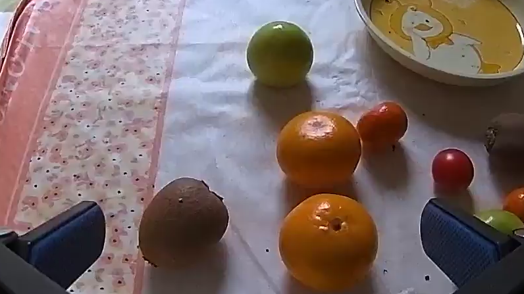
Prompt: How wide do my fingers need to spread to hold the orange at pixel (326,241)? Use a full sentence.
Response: The real-world width of the orange at pixel (326,241) is close to 59 millimeters.

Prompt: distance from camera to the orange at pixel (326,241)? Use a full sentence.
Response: The distance from the camera to the orange at pixel (326,241) is 276 millimeters.

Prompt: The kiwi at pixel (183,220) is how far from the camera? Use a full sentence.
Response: Judging by eye, the kiwi at pixel (183,220) is 296 millimeters from the camera.

